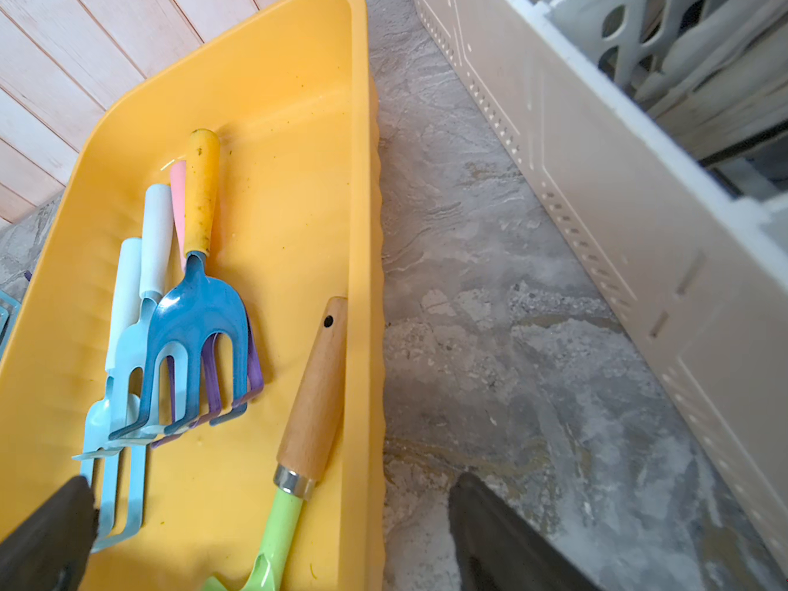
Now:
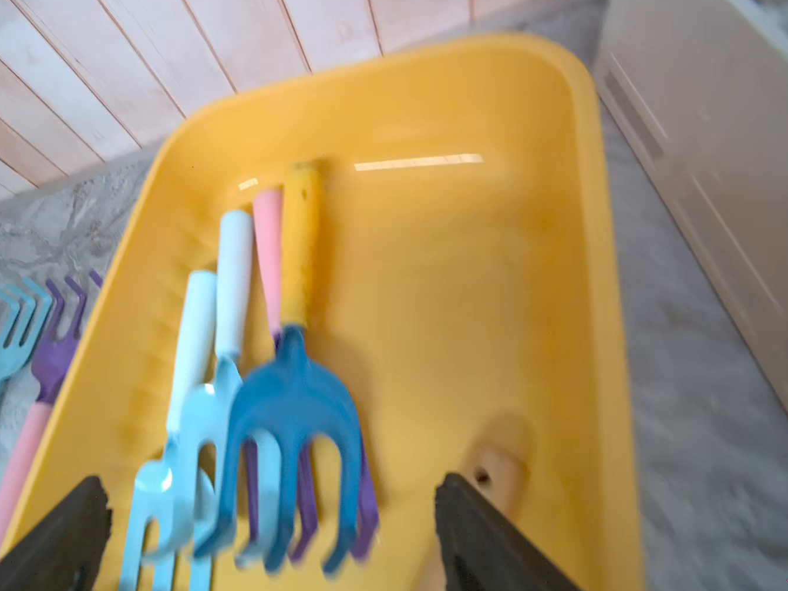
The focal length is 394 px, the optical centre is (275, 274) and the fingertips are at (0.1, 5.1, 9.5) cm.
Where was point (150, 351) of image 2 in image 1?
[91, 312]
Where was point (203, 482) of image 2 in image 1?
[133, 401]
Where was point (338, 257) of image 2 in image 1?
[235, 202]
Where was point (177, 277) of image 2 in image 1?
[112, 249]
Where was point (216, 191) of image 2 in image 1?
[142, 175]
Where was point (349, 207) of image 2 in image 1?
[243, 160]
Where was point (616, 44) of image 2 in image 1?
out of view
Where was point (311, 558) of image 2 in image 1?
[216, 437]
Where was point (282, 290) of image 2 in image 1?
[186, 229]
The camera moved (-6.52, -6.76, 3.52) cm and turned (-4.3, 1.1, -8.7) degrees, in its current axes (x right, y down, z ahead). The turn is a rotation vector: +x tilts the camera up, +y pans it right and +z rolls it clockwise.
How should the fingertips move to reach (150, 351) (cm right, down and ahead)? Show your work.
Same point in image 1: (91, 312)
Lens distortion: small
Without the rotation = (91, 312) rotated by (4.3, -1.1, 8.7) degrees = (81, 254)
Shift in y = 254 - 351 = -97 px
Pixels from centre = 254 - 274 = -20 px
Depth = (focal length * move down - pixels from centre * move ahead) / shift = (394 * (-6.76) - (-20) * 3.52) / (-97) = (-2663.44 - (-70.4)) / (-97) = -2593.04 / (-97) = 26.7 cm
Right of the camera: about -8.5 cm
Down from the camera: about 4.8 cm
Offset = (right, down, depth) - fingertips = (-8.5, 4.8, 26.7) - (0.1, 5.1, 9.5) = (-8.6, -0.3, 17.2) cm
Between the fingers? no
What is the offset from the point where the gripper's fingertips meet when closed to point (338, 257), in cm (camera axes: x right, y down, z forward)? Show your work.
Same point in image 1: (235, 202)
Lens distortion: small
Without the rotation = (235, 202) rotated by (4.3, -1.1, 8.7) degrees = (240, 165)
Shift in x = 240 - 338 = -98 px
Pixels from centre = 240 - 275 = -35 px
Depth = (focal length * move right - pixels from centre * move ahead) / shift = (394 * (-6.52) - (-35) * 3.52) / (-98) = (-2568.88 - (-123.2)) / (-98) = -2445.68 / (-98) = 25.0 cm
Right of the camera = (x - centre x) * depth / focal length = (338 - 275) * 25.0 / 394 = 4.0 cm
Down from the camera = (y - centre y) * depth / focal length = (257 - 274) * 25.0 / 394 = -1.1 cm
Offset = (right, down, depth) - fingertips = (4.0, -1.1, 25.0) - (0.1, 5.1, 9.5) = (3.9, -6.2, 15.5) cm
Between the fingers? no
